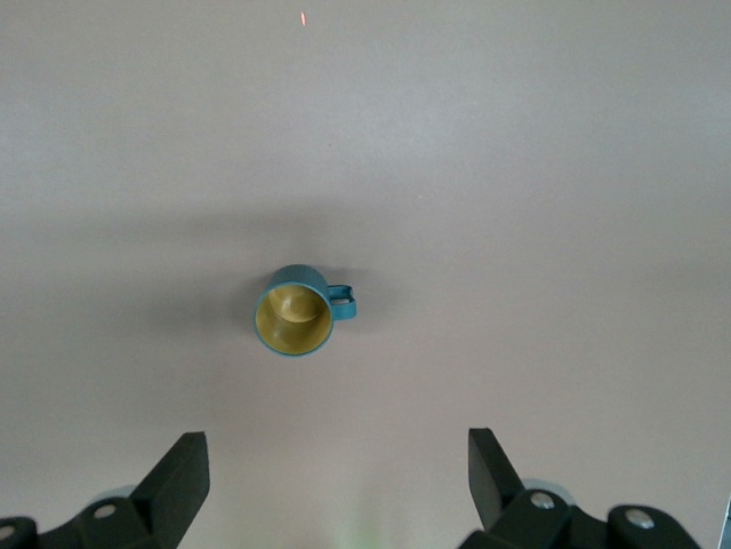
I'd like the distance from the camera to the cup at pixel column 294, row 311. Roughly 53.8 centimetres.
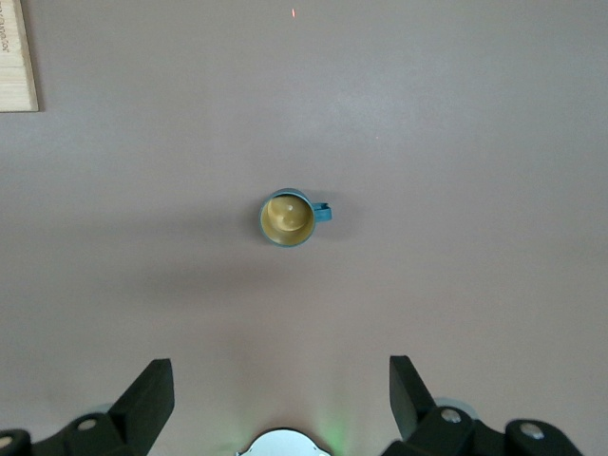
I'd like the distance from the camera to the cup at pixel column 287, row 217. Roughly 61.3 centimetres.
